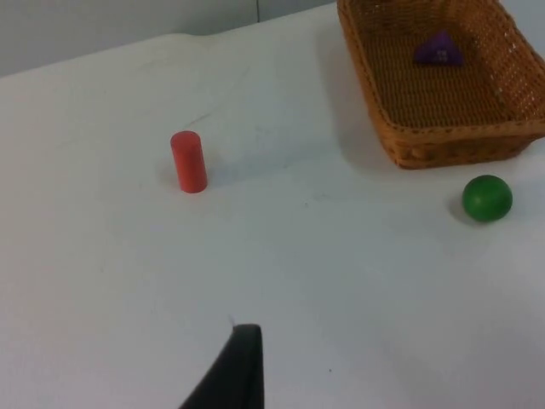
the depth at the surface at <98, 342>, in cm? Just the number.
43.2
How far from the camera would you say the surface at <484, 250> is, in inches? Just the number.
19.2
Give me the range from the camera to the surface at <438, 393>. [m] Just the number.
0.400
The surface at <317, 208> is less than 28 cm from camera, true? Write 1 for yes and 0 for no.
0
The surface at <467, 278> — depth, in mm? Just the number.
468
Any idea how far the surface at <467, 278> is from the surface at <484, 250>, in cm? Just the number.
3.8
